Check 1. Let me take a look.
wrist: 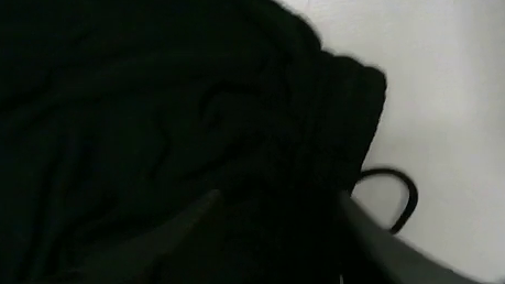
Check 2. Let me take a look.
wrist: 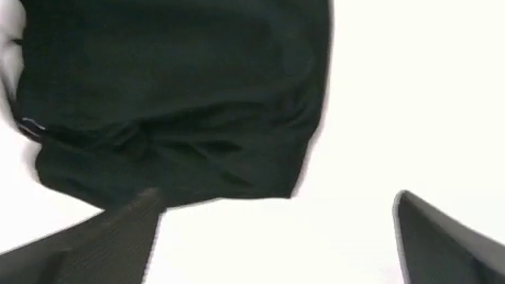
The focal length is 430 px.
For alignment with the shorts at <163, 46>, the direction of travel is left.
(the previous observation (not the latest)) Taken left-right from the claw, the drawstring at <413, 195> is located 3.4 inches right.
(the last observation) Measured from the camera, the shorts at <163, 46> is 14.7 inches away.
